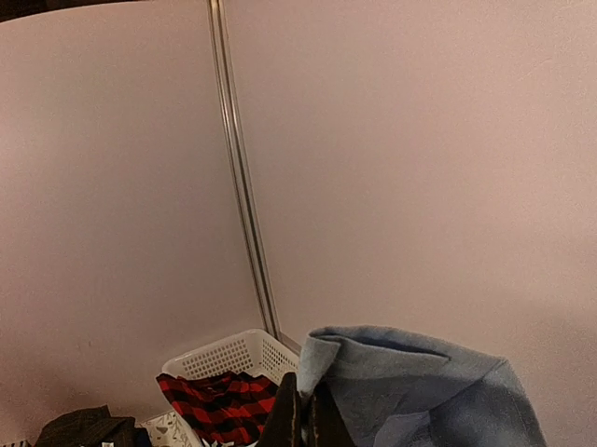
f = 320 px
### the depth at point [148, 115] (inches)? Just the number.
23.1

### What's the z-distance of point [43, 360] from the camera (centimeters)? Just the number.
48.5

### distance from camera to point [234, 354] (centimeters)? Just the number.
71.6

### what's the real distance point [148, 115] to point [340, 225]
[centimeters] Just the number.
45.2

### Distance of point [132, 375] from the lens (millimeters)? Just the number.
608

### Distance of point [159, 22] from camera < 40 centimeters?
No

